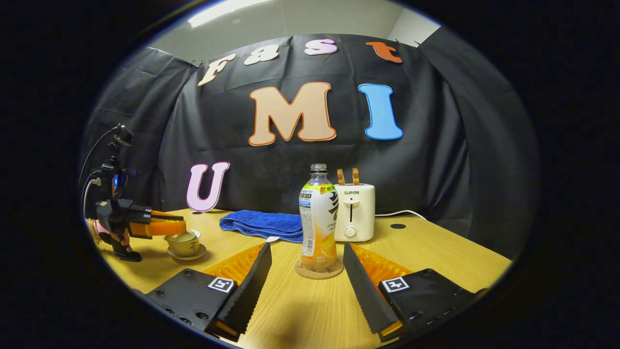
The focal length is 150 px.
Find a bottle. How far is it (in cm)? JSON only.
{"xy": [317, 218], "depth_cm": 18.3}
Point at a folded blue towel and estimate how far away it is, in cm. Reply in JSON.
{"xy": [264, 225], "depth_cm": 36.9}
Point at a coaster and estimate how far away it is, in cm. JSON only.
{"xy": [319, 270], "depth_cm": 19.1}
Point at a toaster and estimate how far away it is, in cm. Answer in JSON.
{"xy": [355, 212], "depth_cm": 28.8}
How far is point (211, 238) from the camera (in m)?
0.299
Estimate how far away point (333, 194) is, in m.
0.189
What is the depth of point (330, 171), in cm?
53.5
